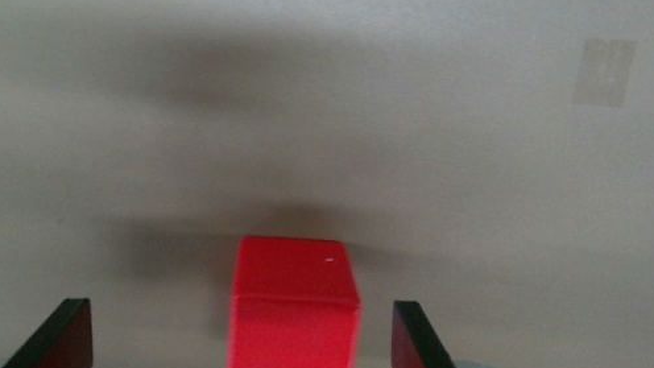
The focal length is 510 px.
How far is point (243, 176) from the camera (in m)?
0.227
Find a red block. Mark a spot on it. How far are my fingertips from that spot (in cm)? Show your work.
Where the fingertips would meet: at (243, 312), depth ~ 16.4 cm
Red block: at (294, 338), depth ~ 19.6 cm
Forward = object depth - fingertip depth = 19.6 - 16.4 = 3.2 cm
Right of the fingertips ~ 1.8 cm
Down from the fingertips ~ 2.2 cm
Straight-line distance = sqrt(forward**2 + right**2 + down**2) = sqrt(3.2**2 + 1.8**2 + 2.2**2) = 4.3 cm
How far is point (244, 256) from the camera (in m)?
0.218
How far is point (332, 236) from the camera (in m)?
0.235
